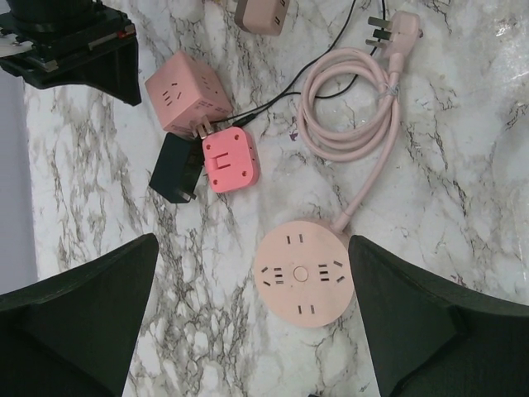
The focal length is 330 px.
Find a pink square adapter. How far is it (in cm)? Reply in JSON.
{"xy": [184, 88], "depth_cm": 32.0}
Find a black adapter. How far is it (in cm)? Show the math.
Pixel: (175, 177)
Opposite edges: (169, 201), (184, 139)
Apparent size = √((184 - 169)² + (201 - 139)²) = 64 px
Physical size ≈ 7.2 cm
Distance from the camera = focal length × physical size / apparent size = 330 × 7.2 / 64 = 37.1 cm
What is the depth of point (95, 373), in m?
0.10
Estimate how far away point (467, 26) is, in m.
0.26
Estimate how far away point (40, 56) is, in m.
0.24
